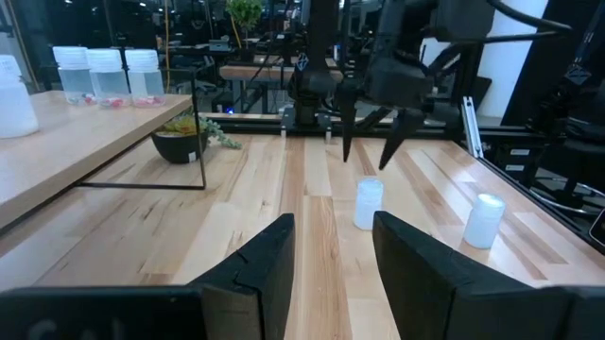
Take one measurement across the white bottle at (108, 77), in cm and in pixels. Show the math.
True span: about 4.2 cm
Edges: (91, 81), (125, 74)
Apparent span = sqrt((125 - 91)^2 + (81 - 74)^2) = 35 px
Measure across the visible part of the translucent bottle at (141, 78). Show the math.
True span: about 3.6 cm
Edges: (130, 80), (160, 75)
Apparent span = sqrt((160 - 130)^2 + (80 - 75)^2) = 30 px
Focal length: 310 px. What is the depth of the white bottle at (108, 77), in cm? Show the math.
Depth = focal length * true span / apparent span = 310 * 4.2 / 35 = 37.2 cm
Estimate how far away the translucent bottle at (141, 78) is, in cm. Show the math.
Depth = focal length * true span / apparent span = 310 * 3.6 / 30 = 37.2 cm
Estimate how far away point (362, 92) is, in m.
0.359
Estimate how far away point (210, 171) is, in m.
0.551
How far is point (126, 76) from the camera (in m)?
0.363
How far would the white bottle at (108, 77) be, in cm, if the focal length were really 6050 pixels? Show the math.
Depth = focal length * true span / apparent span = 6050 * 4.2 / 35 = 726.0 cm
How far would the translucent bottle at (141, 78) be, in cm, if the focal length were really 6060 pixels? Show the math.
Depth = focal length * true span / apparent span = 6060 * 3.6 / 30 = 727.2 cm
